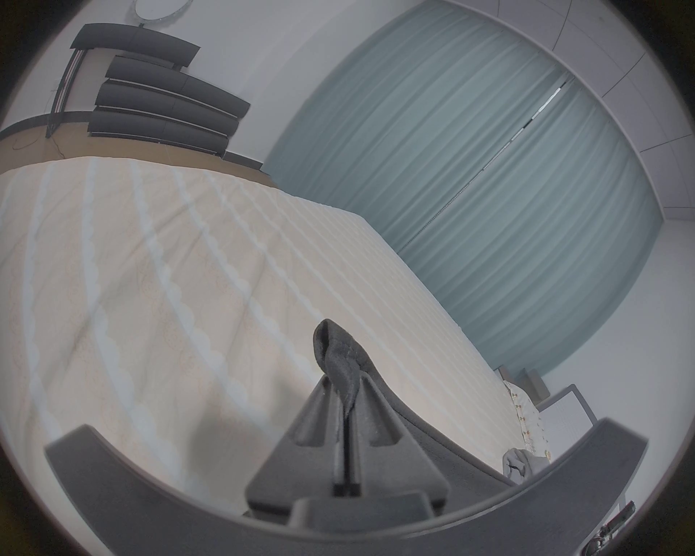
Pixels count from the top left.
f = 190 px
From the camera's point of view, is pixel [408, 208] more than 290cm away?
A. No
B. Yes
A
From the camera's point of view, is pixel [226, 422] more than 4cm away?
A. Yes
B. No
A
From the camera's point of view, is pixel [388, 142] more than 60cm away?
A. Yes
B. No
A
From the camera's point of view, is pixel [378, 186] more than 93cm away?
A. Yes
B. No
A
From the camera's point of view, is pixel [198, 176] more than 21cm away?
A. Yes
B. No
A
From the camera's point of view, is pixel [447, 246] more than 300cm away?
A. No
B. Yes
A
